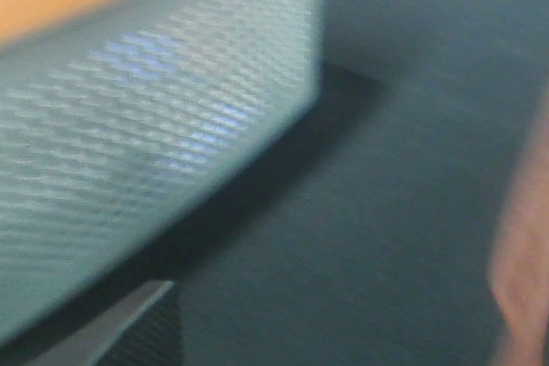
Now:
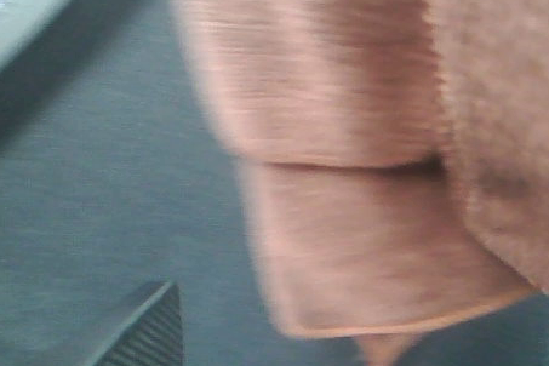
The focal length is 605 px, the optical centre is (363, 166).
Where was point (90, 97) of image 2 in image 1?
[314, 198]
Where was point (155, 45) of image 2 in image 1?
[371, 157]
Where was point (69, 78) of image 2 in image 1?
[299, 179]
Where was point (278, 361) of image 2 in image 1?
out of view
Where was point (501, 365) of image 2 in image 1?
out of view
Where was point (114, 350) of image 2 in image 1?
on the gripper
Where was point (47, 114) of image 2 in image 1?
[280, 209]
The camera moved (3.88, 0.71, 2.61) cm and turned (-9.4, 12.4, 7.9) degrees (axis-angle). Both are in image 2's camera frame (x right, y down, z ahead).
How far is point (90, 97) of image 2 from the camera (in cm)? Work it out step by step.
In image 1: (314, 198)
Lens distortion: small
Without the rotation = (314, 198) rotated by (9.4, -12.4, -7.9) degrees = (175, 114)
Shift in x = 175 - 90 = 85 px
Pixels from centre = 175 - 363 = -188 px
Depth = (focal length × move right - pixels from centre × move ahead) / shift = (605 × 3.88 - (-188) × 2.61) / 85 = (2347.4 - (-490.68)) / 85 = 2838.08 / 85 = 33.4 cm
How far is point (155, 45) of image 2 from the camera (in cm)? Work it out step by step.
In image 1: (371, 157)
Lens distortion: small
Without the rotation = (371, 157) rotated by (9.4, -12.4, -7.9) degrees = (229, 63)
Shift in x = 229 - 155 = 74 px
Pixels from centre = 229 - 363 = -134 px
Depth = (focal length × move right - pixels from centre × move ahead) / shift = (605 × 3.88 - (-134) × 2.61) / 74 = (2347.4 - (-349.74)) / 74 = 2697.14 / 74 = 36.4 cm
